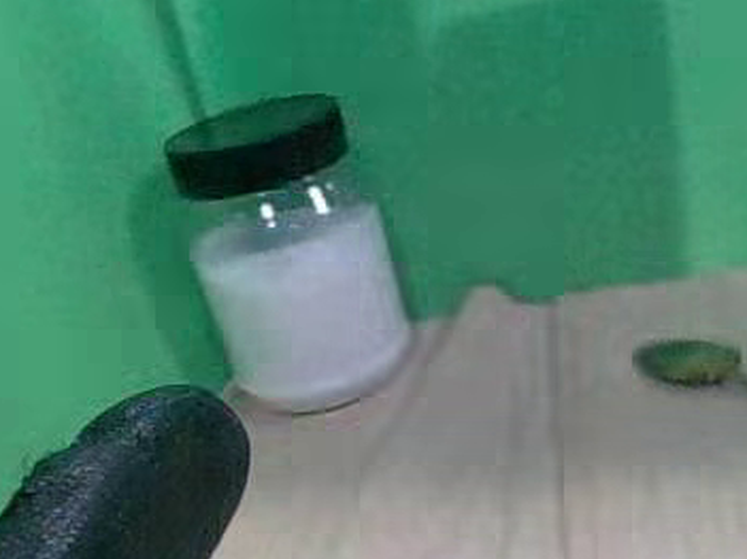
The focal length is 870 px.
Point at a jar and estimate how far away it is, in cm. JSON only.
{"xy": [288, 245], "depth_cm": 44.4}
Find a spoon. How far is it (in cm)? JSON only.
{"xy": [671, 362], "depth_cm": 44.5}
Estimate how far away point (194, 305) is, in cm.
50.1
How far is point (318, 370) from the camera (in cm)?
47.1
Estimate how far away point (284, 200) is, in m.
0.435
